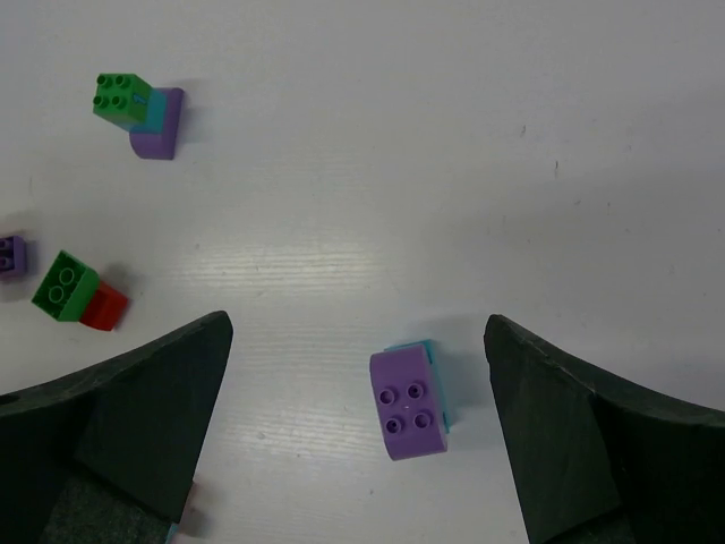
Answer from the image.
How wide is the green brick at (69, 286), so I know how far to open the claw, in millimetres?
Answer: 38 millimetres
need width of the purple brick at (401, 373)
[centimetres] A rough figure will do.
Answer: 3 centimetres
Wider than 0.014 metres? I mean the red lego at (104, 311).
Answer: Yes
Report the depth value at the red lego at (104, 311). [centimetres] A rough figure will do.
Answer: 36 centimetres
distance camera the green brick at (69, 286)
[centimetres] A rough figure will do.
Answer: 34 centimetres
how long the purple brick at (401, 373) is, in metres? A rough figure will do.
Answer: 0.06 metres
